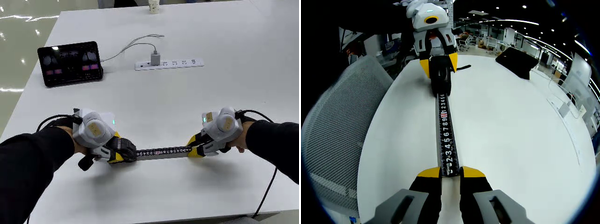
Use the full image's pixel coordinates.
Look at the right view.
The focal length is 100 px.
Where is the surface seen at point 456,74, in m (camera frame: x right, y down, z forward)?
(0.018, -0.144, 0.301)

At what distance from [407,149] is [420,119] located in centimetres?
6.4

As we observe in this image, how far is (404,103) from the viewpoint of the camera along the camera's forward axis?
21.4cm

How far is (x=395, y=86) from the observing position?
0.895ft

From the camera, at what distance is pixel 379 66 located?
0.260 m

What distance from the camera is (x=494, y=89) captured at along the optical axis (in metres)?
0.249

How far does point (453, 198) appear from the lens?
0.318 feet

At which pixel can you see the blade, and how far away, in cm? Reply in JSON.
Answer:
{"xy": [444, 135], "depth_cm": 14.8}

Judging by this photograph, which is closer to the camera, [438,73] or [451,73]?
[438,73]

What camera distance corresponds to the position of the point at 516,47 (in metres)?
3.220

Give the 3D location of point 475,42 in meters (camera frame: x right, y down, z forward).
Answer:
(1.217, -3.754, 3.731)

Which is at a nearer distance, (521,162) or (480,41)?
(521,162)

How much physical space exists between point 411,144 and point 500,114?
181 mm

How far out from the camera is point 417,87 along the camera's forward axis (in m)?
0.257

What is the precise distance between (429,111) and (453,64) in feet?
0.411

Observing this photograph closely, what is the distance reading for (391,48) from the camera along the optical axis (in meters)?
1.512

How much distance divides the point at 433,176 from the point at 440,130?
8.2 centimetres
